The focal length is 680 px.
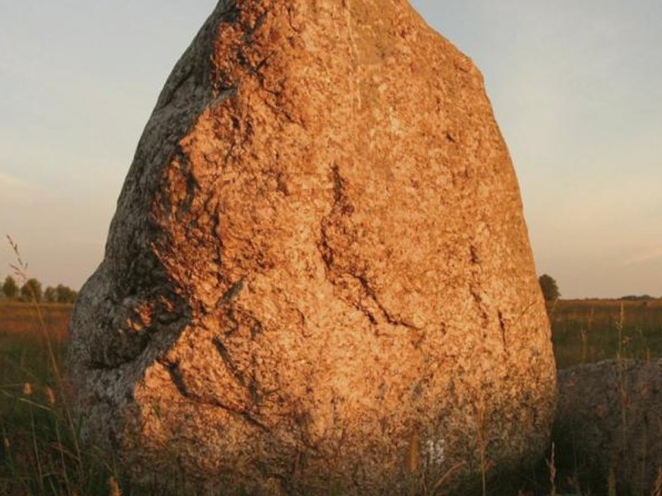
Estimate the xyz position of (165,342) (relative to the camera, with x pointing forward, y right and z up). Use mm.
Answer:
(3513, -847, -484)

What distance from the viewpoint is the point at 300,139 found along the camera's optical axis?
11.3ft

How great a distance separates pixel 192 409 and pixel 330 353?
0.74 meters

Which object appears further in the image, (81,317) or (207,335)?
(81,317)

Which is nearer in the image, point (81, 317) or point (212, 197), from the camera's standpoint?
point (212, 197)

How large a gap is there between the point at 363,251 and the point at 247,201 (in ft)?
2.15

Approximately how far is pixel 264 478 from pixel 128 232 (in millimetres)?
1494

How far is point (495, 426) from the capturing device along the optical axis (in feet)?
13.6

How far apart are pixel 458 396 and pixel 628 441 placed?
4.63 ft

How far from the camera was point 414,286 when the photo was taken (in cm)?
374

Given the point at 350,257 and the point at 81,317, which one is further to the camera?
the point at 81,317

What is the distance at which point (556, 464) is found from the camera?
14.9 ft

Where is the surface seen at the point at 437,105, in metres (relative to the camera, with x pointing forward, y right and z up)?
(4.07, 0.64, 0.85)

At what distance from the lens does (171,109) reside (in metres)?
3.84

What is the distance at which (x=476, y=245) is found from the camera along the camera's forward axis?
409 cm

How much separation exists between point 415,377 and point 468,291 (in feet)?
2.07

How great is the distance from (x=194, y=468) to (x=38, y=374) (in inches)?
242

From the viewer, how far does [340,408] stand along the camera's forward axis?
11.4ft

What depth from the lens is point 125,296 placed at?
380 cm

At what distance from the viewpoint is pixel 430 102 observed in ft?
13.2

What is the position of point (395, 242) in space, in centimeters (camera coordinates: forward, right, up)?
(364, 34, 3)
